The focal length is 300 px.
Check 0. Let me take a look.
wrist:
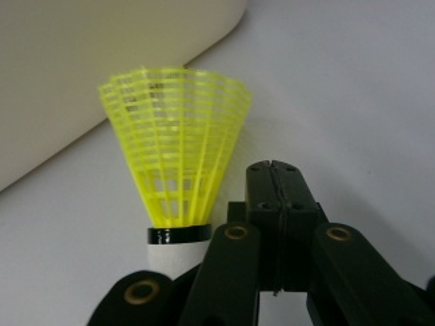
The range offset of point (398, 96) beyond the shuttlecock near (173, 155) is 2.2 cm.
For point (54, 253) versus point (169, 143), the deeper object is point (54, 253).
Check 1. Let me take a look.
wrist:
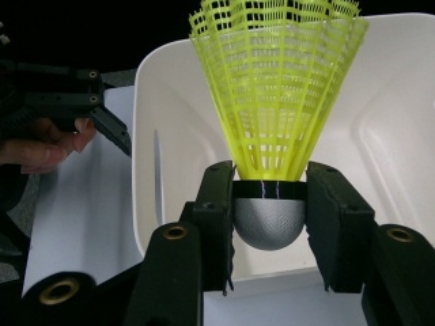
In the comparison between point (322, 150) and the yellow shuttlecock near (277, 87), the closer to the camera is the yellow shuttlecock near (277, 87).
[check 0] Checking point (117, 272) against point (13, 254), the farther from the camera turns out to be point (13, 254).
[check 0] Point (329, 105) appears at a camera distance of 14.8 cm.
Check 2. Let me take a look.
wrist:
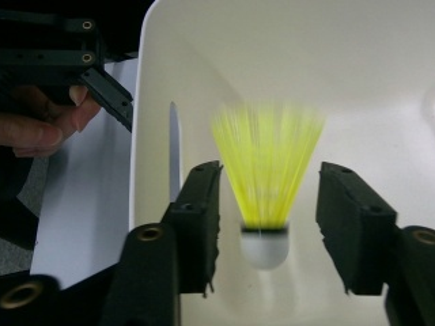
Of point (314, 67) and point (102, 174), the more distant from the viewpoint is point (102, 174).
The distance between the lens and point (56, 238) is 27.3 cm.
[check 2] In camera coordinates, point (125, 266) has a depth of 5.7 cm.
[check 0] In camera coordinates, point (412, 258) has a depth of 11.0 cm.
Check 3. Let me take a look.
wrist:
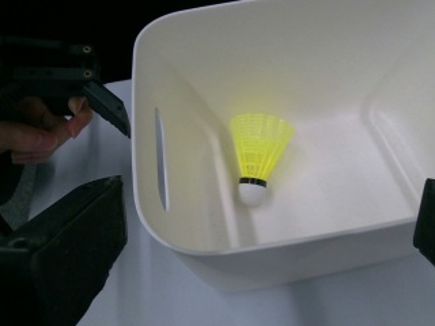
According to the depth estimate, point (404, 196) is 27.2 cm from the camera.
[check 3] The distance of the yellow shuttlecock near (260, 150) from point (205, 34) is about 11.0 cm.
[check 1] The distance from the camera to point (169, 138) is 26.5 cm.
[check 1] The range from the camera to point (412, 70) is 26.5 cm.
